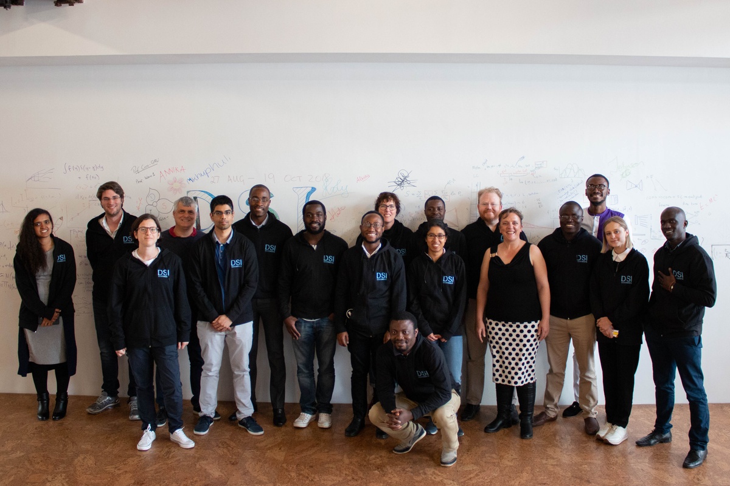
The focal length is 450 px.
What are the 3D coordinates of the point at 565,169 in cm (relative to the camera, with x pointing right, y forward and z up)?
(177, 400, 65)

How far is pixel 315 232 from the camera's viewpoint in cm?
352

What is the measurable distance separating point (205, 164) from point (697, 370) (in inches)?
162

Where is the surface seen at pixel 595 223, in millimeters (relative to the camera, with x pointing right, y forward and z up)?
(1869, 3678, 156)

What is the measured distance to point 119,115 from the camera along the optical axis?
409 centimetres

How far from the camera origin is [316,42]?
376 cm

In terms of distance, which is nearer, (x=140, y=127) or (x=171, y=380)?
(x=171, y=380)

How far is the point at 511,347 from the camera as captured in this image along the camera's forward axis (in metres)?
3.36

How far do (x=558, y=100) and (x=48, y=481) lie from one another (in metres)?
4.77

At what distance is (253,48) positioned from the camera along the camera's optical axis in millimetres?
3779

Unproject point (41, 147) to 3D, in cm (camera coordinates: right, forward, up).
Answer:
(-295, 412, 87)

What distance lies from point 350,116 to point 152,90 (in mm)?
1793

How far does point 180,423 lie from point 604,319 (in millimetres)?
3151

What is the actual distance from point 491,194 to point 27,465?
3.87 metres

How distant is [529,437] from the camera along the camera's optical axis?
11.1ft

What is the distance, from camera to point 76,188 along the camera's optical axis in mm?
4121

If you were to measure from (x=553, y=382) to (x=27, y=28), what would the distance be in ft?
17.3

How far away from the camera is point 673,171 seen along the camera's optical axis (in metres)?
4.00

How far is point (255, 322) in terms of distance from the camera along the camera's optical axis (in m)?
3.71

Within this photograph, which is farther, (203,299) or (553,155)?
(553,155)
